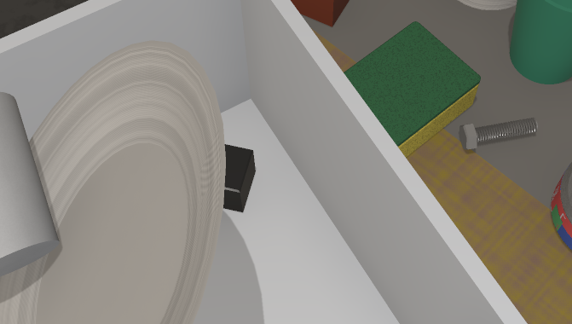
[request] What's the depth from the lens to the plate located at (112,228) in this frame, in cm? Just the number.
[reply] 43.8
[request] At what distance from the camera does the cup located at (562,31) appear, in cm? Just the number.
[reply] 60.2
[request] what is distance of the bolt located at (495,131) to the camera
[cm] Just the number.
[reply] 63.8
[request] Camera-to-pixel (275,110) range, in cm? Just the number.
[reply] 61.6
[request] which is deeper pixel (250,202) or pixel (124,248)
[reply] pixel (250,202)
